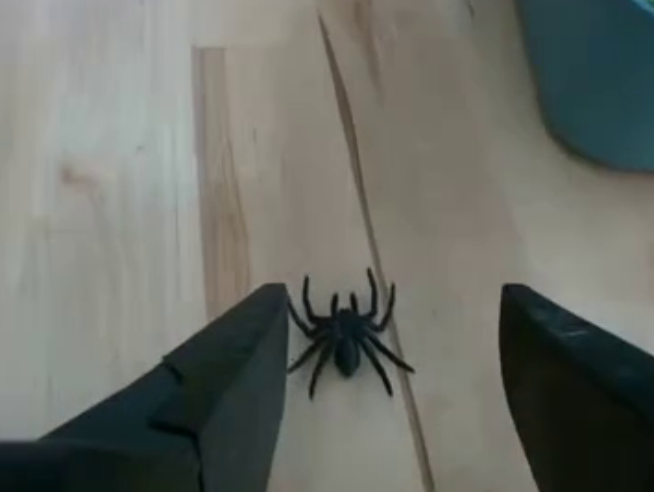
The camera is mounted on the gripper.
Which side should I shove the teal bin at (638, 74) from, left or right, so it slides out of the frame across the closer side edge?
left

Splitting the image down the middle, would the right piece hold more or less of the teal bin at (638, 74) than the left piece?
more

